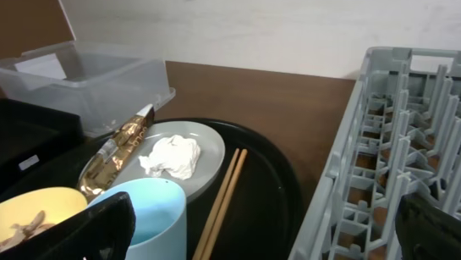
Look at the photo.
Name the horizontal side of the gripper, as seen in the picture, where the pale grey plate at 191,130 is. left
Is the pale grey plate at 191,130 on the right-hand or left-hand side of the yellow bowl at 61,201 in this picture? right
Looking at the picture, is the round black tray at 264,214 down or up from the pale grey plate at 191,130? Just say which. down
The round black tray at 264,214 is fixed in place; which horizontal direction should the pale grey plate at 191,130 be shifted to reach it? right
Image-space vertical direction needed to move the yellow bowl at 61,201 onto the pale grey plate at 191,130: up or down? up
